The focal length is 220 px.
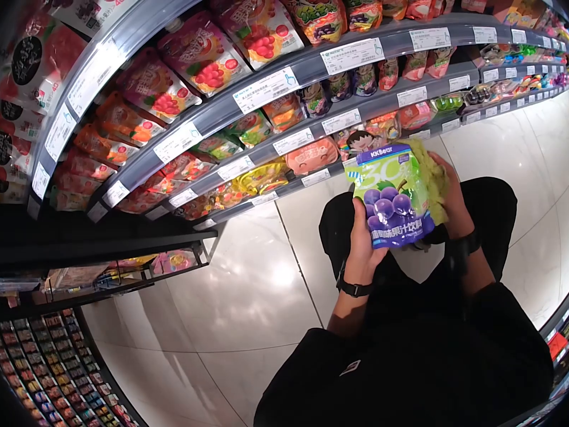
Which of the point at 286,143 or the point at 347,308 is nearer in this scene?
the point at 347,308

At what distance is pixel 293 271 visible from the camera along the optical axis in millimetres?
930

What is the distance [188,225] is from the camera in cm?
86.2

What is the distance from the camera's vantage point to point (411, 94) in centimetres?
43.2

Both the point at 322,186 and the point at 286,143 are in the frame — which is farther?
the point at 322,186

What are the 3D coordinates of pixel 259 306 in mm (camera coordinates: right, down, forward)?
(-119, 439, 960)

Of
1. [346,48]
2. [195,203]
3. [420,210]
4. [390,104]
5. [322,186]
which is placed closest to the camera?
[346,48]

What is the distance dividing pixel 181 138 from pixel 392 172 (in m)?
0.356

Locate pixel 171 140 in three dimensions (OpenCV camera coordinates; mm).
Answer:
(-199, -125, 331)

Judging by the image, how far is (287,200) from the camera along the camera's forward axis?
93.6 cm

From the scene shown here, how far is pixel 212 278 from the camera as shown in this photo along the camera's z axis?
1.030 meters

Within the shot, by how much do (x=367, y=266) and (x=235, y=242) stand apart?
726mm

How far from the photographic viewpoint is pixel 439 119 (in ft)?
1.993

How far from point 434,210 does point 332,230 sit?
33.9 centimetres

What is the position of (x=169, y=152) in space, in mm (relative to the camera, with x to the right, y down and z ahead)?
(-207, -107, 344)

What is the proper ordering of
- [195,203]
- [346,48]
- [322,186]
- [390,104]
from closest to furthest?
[346,48] < [390,104] < [195,203] < [322,186]

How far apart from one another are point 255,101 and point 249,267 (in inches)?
31.70

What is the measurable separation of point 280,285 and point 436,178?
79.7 centimetres

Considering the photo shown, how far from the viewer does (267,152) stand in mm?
529

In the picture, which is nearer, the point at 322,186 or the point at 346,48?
the point at 346,48

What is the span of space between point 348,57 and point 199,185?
48.9cm

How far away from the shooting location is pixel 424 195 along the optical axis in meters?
0.318

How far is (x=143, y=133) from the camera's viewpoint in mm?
307
